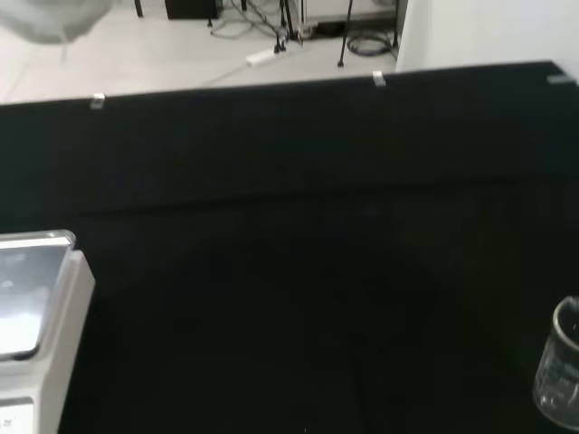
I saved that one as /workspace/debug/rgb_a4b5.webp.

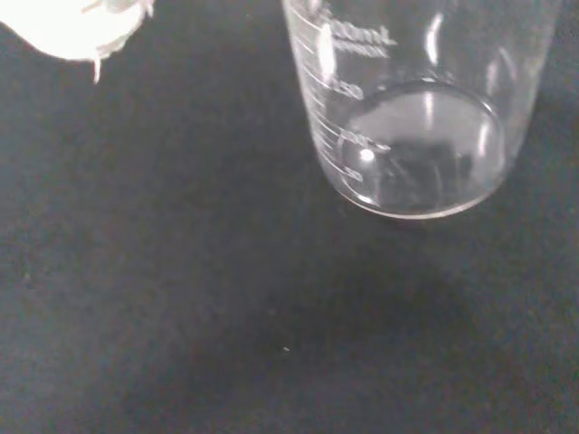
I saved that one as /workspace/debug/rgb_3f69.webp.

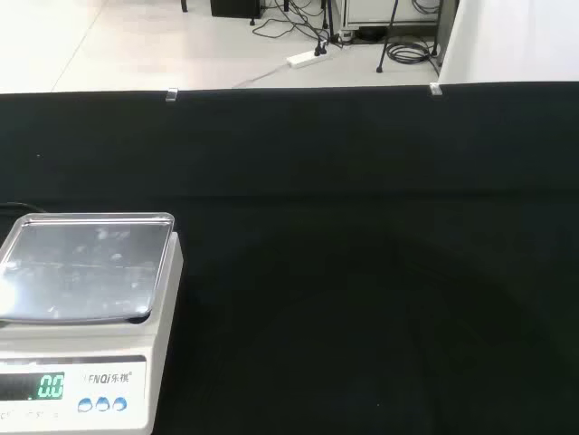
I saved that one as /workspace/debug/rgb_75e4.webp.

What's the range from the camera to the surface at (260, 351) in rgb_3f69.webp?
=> 16 centimeters.
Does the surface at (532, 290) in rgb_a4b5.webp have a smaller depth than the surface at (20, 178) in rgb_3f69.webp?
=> No.
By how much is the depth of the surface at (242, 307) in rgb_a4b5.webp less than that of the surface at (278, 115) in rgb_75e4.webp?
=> 39 centimeters.
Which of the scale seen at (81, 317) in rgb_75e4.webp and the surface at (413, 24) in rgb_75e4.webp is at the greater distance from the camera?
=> The surface at (413, 24) in rgb_75e4.webp.
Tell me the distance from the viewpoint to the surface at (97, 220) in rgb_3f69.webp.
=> 20 centimeters.
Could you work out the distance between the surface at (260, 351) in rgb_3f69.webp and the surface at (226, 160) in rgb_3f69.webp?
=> 7 centimeters.
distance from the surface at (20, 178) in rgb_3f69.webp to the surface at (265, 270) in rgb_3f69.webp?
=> 10 centimeters.
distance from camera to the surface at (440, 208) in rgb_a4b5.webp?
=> 73 centimeters.
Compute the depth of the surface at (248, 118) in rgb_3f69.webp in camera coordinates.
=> 21 centimeters.
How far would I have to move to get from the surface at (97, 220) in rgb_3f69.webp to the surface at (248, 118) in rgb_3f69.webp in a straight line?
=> 7 centimeters.
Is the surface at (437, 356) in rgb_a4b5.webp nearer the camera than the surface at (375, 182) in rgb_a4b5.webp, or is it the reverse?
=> The surface at (437, 356) in rgb_a4b5.webp.
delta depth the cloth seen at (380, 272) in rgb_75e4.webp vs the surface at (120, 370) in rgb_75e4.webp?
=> 16 centimeters.
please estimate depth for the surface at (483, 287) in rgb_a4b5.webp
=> 62 centimeters.
